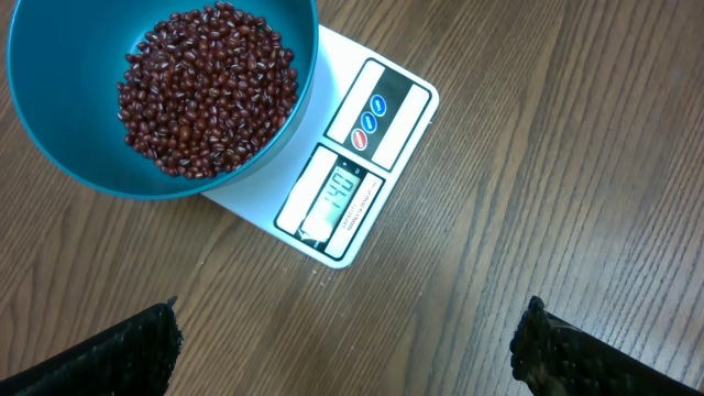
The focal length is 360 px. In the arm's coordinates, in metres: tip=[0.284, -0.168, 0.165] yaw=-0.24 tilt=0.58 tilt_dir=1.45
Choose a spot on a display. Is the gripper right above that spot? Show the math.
Display: at (341, 186)
Where the gripper would land: (370, 271)
Error right in the image ≈ -0.020 m
Error up in the image ≈ 0.061 m
Image right, in the arm's axes = (cos(yaw), sin(yaw)) = (cos(-0.24), sin(-0.24)) = (0.971, -0.238)
Image up, in the arm's axes = (-sin(yaw), cos(yaw)) = (0.238, 0.971)
Move = error right × image right + error up × image up = -0.020 × (0.971, -0.238) + 0.061 × (0.238, 0.971) = (-0.005, 0.064) m
Target = tip + move = (0.284, -0.168) + (-0.005, 0.064) = (0.279, -0.104) m
Length of the move = √((-0.005)² + 0.064²) = 0.064 m
Lined up (within 0.02 m)? 0.064 ≥ 0.02, so no
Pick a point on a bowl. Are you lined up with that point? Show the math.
Bowl: at (72, 37)
Where the gripper would land: (370, 271)
Error right in the image ≈ -0.179 m
Error up in the image ≈ 0.142 m
Image right, in the arm's axes = (cos(yaw), sin(yaw)) = (cos(-0.24), sin(-0.24)) = (0.971, -0.238)
Image up, in the arm's axes = (-sin(yaw), cos(yaw)) = (0.238, 0.971)
Move = error right × image right + error up × image up = -0.179 × (0.971, -0.238) + 0.142 × (0.238, 0.971) = (-0.140, 0.180) m
Target = tip + move = (0.284, -0.168) + (-0.140, 0.180) = (0.144, 0.012) m
Length of the move = √((-0.140)² + 0.180²) = 0.228 m
Lined up (within 0.02 m)? 0.228 ≥ 0.02, so no
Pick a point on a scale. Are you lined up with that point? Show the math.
Scale: at (311, 197)
Where the gripper would land: (370, 271)
Error right in the image ≈ -0.041 m
Error up in the image ≈ 0.053 m
Image right, in the arm's axes = (cos(yaw), sin(yaw)) = (cos(-0.24), sin(-0.24)) = (0.971, -0.238)
Image up, in the arm's axes = (-sin(yaw), cos(yaw)) = (0.238, 0.971)
Move = error right × image right + error up × image up = -0.041 × (0.971, -0.238) + 0.053 × (0.238, 0.971) = (-0.027, 0.061) m
Target = tip + move = (0.284, -0.168) + (-0.027, 0.061) = (0.257, -0.107) m
Length of the move = √((-0.027)² + 0.061²) = 0.067 m
Lined up (within 0.02 m)? 0.067 ≥ 0.02, so no
